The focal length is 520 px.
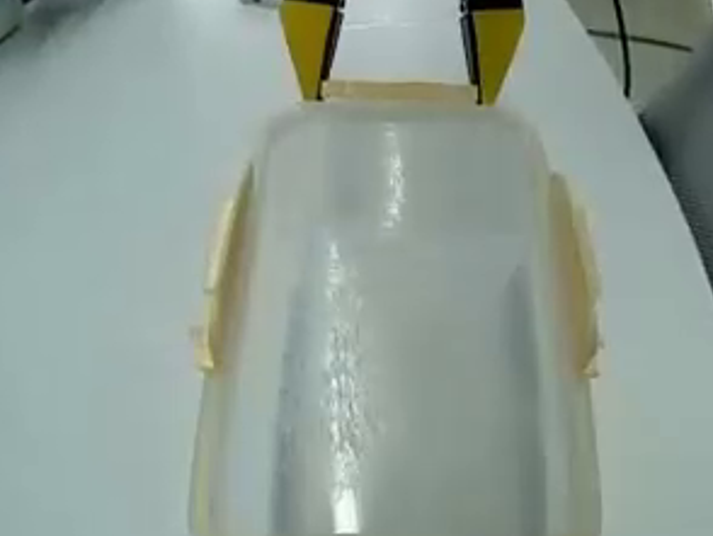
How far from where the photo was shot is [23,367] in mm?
248

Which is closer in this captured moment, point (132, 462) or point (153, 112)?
point (132, 462)

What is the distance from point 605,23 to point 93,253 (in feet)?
7.518

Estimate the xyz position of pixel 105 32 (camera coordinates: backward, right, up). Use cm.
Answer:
(-48.0, -27.8, 27.0)

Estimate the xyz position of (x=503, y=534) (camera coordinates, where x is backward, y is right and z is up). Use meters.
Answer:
(-0.149, 0.048, -0.088)

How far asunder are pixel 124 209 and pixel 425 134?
0.210 m

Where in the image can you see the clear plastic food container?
[398,340]

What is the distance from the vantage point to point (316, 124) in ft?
0.596

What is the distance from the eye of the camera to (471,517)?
6.06 inches

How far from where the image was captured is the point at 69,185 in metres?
0.330

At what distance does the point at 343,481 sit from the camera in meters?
0.164

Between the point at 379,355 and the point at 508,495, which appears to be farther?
the point at 379,355

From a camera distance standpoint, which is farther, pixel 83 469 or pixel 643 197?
pixel 643 197

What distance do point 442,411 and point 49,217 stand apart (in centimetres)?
29.7

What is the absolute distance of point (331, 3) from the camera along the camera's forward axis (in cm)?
17.5

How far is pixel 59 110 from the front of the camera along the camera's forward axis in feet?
1.303

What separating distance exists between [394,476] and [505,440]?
0.136 ft

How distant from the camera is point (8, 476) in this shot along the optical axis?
8.32 inches
